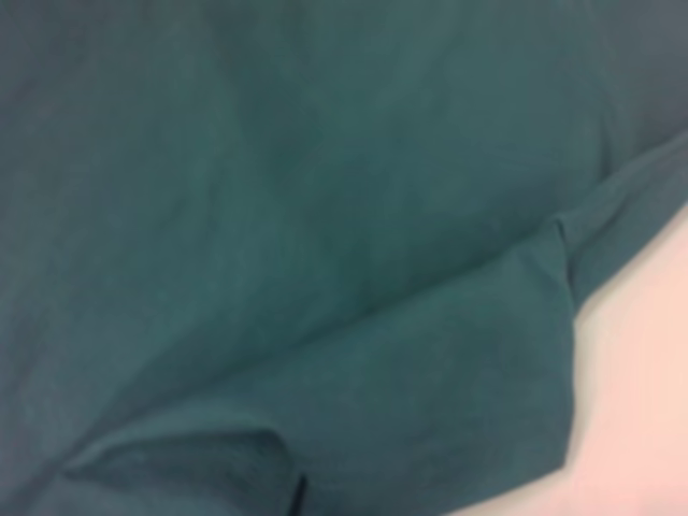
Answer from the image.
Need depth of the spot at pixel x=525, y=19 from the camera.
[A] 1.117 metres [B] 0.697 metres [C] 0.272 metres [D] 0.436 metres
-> C
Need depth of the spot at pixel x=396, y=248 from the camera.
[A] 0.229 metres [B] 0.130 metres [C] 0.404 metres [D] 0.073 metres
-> A
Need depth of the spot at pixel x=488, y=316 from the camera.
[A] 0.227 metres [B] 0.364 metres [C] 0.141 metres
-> A
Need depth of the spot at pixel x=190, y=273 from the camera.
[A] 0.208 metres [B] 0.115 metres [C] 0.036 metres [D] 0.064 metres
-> A
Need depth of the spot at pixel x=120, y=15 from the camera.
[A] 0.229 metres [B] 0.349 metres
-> A
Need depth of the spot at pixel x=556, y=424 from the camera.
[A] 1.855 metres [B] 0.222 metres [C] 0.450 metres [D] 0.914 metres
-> B
